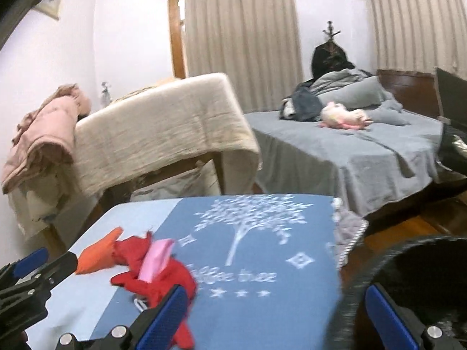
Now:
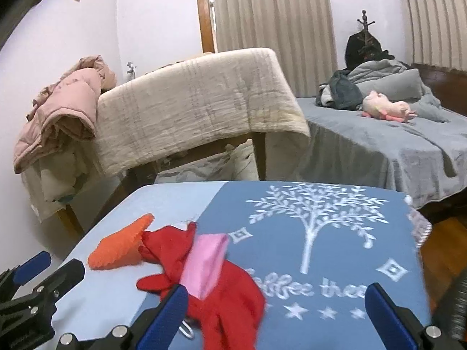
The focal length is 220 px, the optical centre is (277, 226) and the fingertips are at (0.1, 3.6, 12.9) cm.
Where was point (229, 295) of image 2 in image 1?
[168, 281]
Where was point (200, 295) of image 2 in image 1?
[150, 281]
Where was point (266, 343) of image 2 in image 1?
[194, 315]
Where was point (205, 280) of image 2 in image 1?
[154, 271]
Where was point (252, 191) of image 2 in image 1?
[201, 205]
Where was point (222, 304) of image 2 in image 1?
[162, 285]
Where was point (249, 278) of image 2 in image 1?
[186, 270]
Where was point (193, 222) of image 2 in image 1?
[149, 231]
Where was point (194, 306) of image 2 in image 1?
[145, 288]
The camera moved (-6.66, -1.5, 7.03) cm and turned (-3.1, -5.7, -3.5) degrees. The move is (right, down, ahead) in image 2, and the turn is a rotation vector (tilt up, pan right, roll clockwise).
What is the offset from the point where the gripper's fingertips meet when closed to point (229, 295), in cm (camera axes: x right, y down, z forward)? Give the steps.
Match in image 1: (168, 281)
Lens distortion: too large to triangulate
Depth by eye ~ 17.5 cm
Right of the camera ~ -4.0 cm
Down from the camera ~ 5.8 cm
From the fingertips = (right, down, depth) - fingertips = (-4.0, 5.8, 17.5) - (0.1, 3.6, 12.9) = (-4.1, 2.2, 4.6) cm
Would closing now pinch that exact spot? no
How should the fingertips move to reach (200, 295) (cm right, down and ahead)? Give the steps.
Match in image 1: (150, 281)
Lens distortion: too large to triangulate
Depth by eye ~ 18.0 cm
Right of the camera ~ -6.8 cm
Down from the camera ~ 6.1 cm
From the fingertips = (right, down, depth) - fingertips = (-6.8, 6.1, 18.0) - (0.1, 3.6, 12.9) = (-6.9, 2.5, 5.1) cm
Would closing now pinch that exact spot? no
